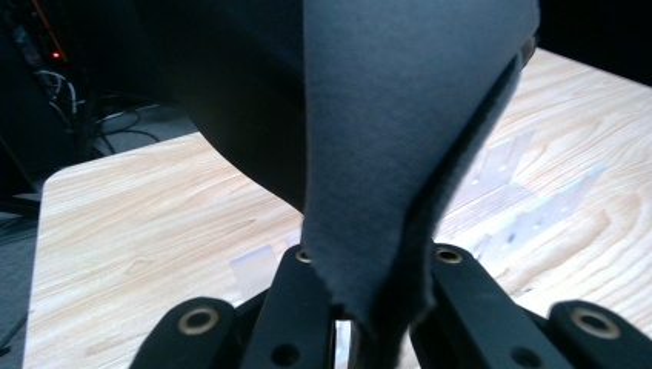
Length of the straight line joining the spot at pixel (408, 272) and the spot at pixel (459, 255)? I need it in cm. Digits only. 1.7
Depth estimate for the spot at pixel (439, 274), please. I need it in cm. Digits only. 7.0
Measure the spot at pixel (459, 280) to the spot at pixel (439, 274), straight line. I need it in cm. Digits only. 0.4
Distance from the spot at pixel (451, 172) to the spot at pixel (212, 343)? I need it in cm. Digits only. 5.3
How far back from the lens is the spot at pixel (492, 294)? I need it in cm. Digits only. 6.4
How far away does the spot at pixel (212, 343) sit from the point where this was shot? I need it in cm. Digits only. 5.4
